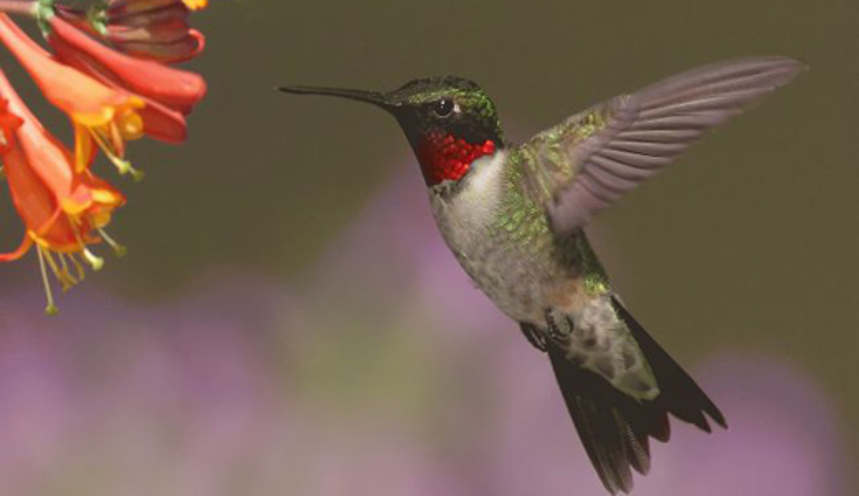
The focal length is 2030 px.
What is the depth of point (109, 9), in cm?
31.5
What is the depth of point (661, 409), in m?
0.45
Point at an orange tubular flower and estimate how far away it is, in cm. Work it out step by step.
Location: (132, 78)
Endpoints: (48, 25), (187, 113)
Span in the image = √((187 - 48)² + (113 - 25)²) = 165 px
True span ≈ 2.5 cm
Depth = focal length · true span / span in the image = 2030 · 2.5 / 165 = 30.8 cm
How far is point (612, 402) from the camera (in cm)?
45.6
